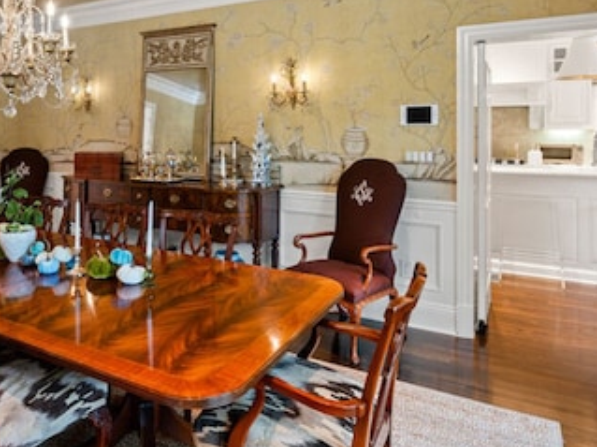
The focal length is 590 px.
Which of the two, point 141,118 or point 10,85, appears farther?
point 141,118

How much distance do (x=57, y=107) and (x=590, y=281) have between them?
5.37 metres

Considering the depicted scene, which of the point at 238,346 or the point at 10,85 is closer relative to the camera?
the point at 238,346

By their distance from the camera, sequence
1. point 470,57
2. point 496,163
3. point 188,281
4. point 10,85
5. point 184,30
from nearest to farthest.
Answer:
point 188,281, point 10,85, point 470,57, point 184,30, point 496,163

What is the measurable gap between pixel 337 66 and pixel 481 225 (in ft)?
5.05

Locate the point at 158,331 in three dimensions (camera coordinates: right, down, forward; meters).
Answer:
(-0.43, 0.33, 1.77)

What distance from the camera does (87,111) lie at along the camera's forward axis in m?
5.64

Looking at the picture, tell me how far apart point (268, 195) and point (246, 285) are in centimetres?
228

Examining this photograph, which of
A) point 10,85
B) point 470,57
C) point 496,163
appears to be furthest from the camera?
point 496,163

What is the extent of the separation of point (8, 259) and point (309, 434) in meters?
1.65

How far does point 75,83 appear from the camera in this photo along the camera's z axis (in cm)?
566

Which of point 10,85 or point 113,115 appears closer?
point 10,85

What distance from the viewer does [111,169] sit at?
516 cm

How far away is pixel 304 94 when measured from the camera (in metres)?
4.67

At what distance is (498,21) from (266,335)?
3.16 m

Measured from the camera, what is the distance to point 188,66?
5048 mm

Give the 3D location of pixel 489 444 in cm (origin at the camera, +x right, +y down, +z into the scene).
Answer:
(80, 96, 277)

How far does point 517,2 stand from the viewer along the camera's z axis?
13.4ft

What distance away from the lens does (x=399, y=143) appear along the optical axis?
4.43 m

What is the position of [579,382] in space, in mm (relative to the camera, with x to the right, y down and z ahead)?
(1498, 873, 3591)

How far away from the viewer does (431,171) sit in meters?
4.36

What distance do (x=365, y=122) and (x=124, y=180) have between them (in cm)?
220

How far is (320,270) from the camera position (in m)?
3.81
